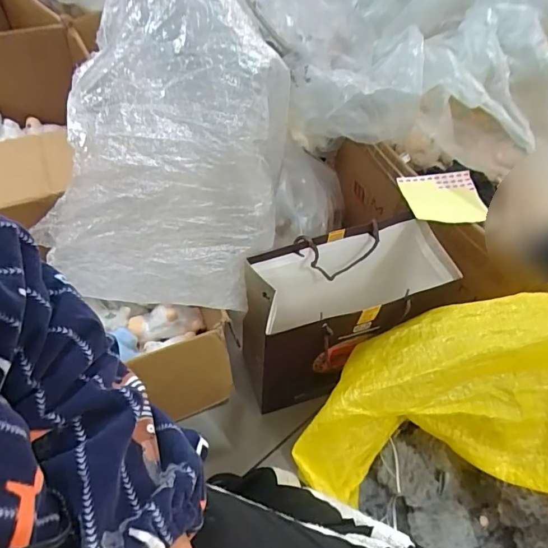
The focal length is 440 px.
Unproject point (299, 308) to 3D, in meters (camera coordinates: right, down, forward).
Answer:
(0.042, 0.057, 0.731)

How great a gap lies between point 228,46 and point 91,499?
1.342 feet

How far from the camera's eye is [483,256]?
0.662 meters

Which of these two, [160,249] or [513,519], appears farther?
[513,519]

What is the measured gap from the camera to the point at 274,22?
2.310 feet

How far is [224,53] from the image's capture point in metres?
0.444

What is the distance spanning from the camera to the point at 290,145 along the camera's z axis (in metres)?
0.788

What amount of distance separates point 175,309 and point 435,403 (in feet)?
1.473

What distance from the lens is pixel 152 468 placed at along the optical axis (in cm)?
28.1

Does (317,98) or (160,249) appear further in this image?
(317,98)

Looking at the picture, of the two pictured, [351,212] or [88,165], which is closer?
[88,165]

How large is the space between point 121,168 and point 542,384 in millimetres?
519

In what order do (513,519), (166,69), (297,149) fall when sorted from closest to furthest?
1. (166,69)
2. (513,519)
3. (297,149)

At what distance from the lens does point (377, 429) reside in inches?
23.08

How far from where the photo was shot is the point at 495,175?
2.416ft

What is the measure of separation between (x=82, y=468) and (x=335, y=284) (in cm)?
51.8

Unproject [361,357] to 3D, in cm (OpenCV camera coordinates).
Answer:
(11.4, 10.9, 57.8)

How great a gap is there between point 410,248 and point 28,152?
2.023 ft

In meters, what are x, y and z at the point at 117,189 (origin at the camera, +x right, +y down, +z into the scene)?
(-0.128, -0.070, 0.364)

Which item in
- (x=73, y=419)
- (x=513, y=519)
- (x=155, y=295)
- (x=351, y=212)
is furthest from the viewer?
(x=351, y=212)

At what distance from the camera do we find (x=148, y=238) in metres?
0.413

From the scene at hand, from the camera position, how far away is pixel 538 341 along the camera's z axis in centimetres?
50.6

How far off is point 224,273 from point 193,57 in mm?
223
